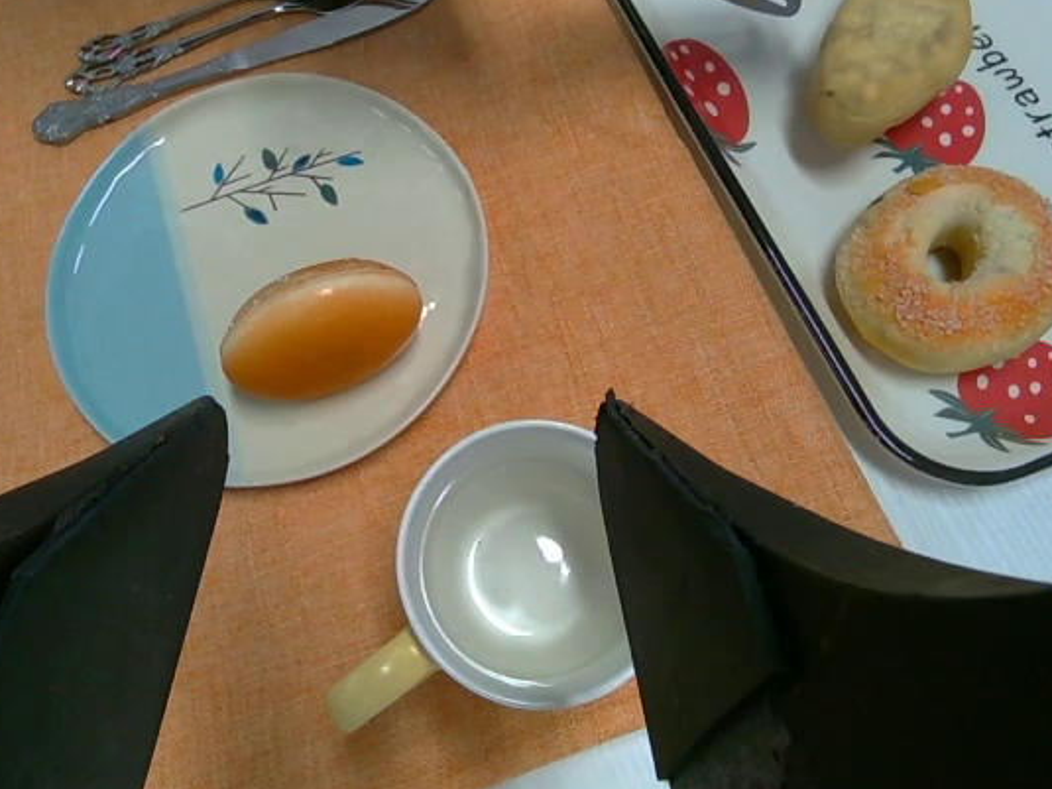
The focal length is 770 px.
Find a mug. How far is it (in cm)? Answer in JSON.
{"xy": [518, 569], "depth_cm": 25.0}
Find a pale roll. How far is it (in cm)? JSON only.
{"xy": [885, 38], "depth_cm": 34.5}
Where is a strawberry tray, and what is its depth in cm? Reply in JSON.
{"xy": [793, 174], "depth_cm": 37.0}
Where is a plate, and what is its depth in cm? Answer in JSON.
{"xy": [136, 280], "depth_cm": 36.6}
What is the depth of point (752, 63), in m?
0.393
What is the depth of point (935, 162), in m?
0.366
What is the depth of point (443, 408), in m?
0.338
